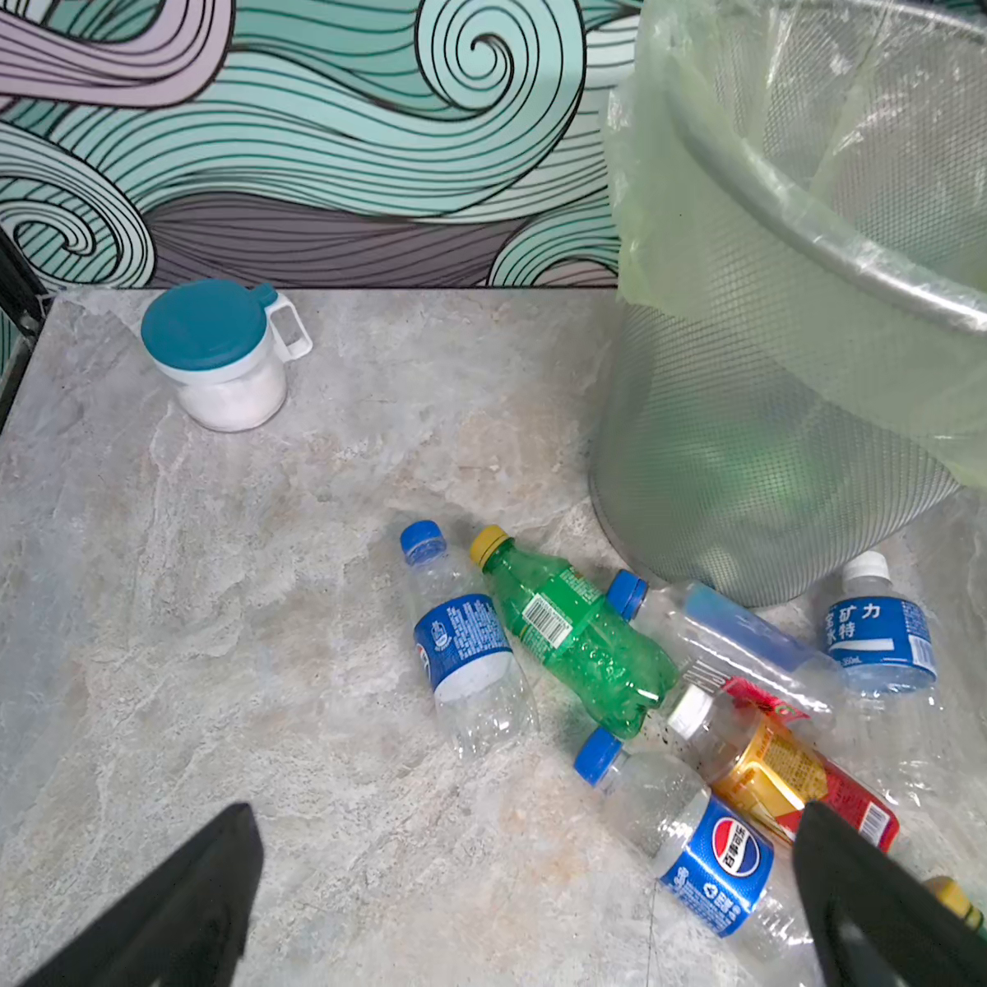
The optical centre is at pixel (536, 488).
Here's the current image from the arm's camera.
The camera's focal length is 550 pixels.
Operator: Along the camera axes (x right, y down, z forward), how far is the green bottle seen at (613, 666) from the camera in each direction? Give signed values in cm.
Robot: (5.4, 9.3, 34.7)
